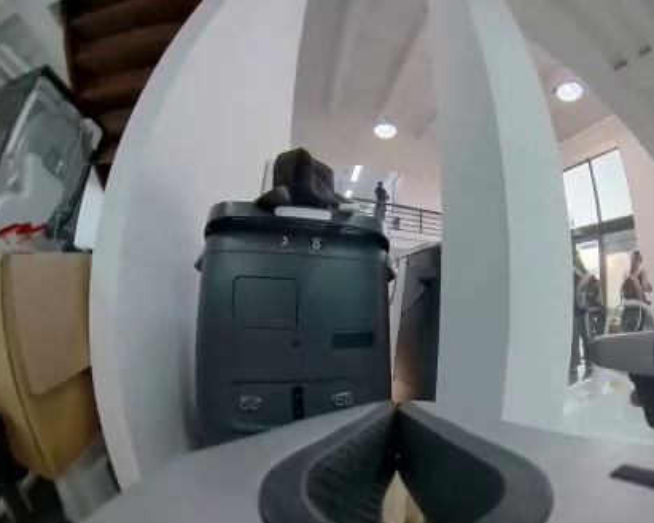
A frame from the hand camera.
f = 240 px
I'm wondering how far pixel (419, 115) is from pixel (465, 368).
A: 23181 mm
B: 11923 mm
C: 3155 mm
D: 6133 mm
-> D
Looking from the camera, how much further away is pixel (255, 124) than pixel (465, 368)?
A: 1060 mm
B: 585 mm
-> A
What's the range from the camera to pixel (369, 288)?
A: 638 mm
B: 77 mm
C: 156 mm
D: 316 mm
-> A
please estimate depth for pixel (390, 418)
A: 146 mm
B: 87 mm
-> B
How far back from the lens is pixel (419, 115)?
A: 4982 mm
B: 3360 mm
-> A
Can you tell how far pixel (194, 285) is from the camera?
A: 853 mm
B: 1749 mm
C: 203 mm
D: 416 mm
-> A
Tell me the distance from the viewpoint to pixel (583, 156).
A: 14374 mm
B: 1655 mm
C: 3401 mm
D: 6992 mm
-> C
